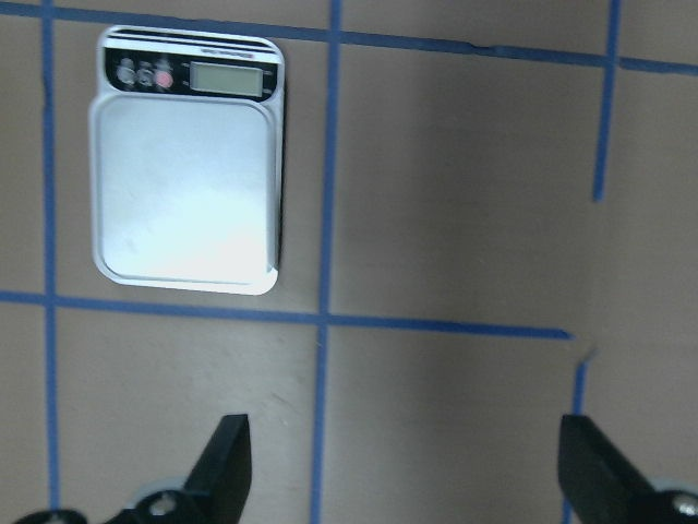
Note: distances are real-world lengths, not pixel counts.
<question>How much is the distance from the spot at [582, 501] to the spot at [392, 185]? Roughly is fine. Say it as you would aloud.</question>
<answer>three hundred fifty millimetres</answer>
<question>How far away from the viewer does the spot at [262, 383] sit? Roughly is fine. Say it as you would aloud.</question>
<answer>four hundred sixty-nine millimetres</answer>
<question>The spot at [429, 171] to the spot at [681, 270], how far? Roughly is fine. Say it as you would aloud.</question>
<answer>two hundred fifty-four millimetres</answer>
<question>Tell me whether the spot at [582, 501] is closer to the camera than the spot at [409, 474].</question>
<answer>yep</answer>
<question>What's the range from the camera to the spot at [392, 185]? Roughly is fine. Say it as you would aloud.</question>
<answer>four hundred fifty-one millimetres</answer>
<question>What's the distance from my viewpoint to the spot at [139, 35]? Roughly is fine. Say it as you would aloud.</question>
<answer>four hundred twenty millimetres</answer>
